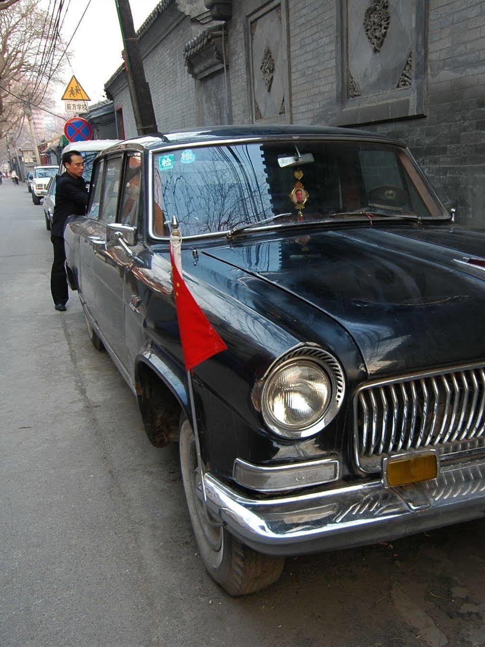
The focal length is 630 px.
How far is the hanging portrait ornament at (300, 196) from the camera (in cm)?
342.4
